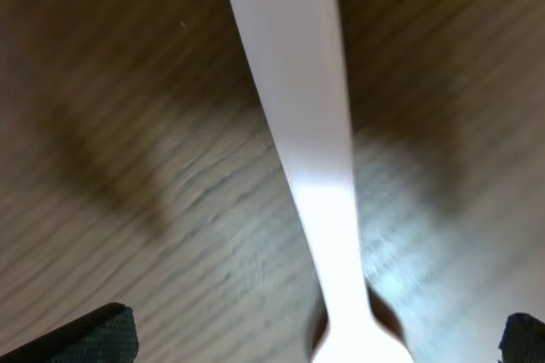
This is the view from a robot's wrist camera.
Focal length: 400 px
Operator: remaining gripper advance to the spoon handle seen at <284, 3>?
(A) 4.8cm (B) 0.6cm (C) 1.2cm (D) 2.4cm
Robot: D
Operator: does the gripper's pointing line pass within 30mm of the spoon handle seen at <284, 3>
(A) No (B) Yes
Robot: A
